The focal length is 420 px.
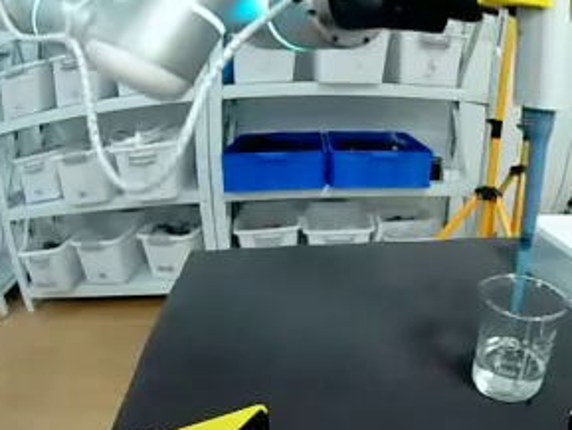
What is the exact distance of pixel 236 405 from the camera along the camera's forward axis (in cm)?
29.1

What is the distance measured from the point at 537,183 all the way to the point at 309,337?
9.35 inches

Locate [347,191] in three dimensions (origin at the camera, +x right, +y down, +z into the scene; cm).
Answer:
(24.5, -9.6, 167.7)

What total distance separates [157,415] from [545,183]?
250.7 cm

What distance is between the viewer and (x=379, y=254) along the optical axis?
1.720 ft

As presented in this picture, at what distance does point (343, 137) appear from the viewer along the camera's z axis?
2.113 m

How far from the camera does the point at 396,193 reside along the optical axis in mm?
1679

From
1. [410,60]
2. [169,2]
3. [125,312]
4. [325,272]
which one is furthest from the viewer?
[125,312]

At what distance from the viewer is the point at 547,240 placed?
40.5 cm

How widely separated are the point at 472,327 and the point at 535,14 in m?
0.286

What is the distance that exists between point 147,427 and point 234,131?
191.6 centimetres

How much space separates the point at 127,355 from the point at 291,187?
97.2 centimetres

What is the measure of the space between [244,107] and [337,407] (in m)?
1.999

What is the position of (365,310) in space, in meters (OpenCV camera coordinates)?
(0.077, 0.094, 0.403)

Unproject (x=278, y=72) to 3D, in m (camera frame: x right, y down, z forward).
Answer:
(-0.059, -0.569, 1.630)

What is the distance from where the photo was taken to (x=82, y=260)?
1.876 metres

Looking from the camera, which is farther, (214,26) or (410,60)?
(410,60)

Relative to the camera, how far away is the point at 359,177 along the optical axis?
1.645 meters

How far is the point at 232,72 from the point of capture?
5.574 ft

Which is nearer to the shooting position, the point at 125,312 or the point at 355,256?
the point at 355,256

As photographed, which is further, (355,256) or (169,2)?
(355,256)

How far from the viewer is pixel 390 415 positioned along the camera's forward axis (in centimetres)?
26.5

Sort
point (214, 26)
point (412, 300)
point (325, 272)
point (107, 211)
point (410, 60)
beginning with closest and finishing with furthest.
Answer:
point (214, 26)
point (412, 300)
point (325, 272)
point (410, 60)
point (107, 211)
